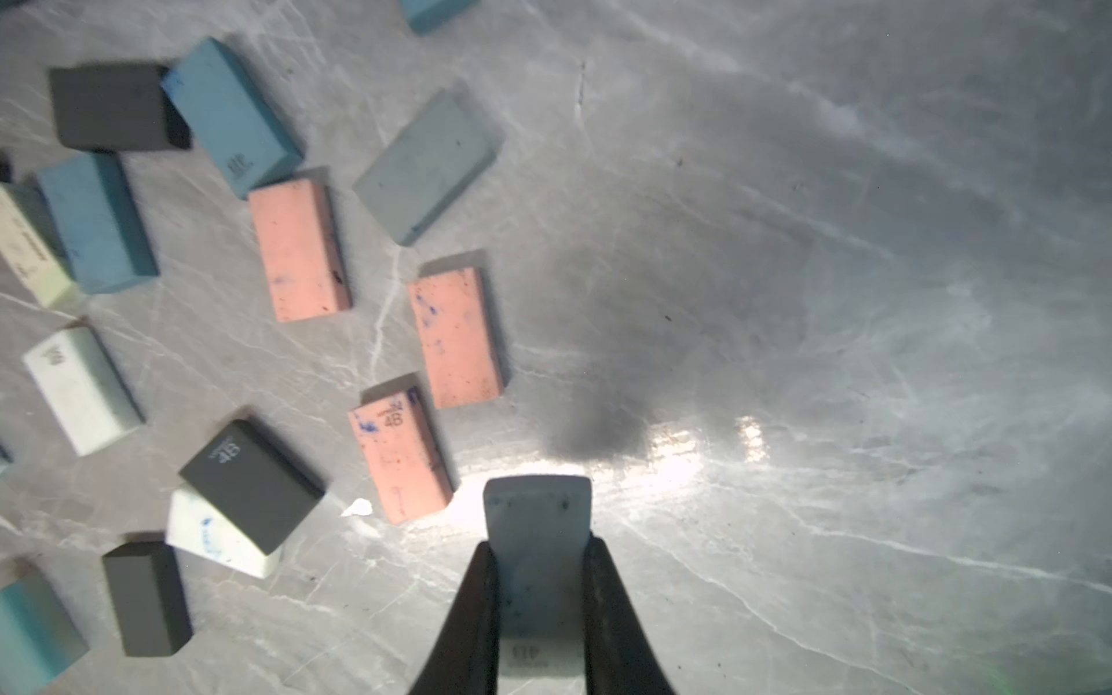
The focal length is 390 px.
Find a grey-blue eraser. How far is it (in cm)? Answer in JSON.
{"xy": [241, 134], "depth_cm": 13.4}
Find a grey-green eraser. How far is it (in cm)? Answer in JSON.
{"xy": [442, 150], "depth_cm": 12.9}
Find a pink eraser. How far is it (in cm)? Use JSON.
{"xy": [291, 213], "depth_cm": 13.6}
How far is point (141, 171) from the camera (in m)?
0.150
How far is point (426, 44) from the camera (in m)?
0.134
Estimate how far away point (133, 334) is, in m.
0.161
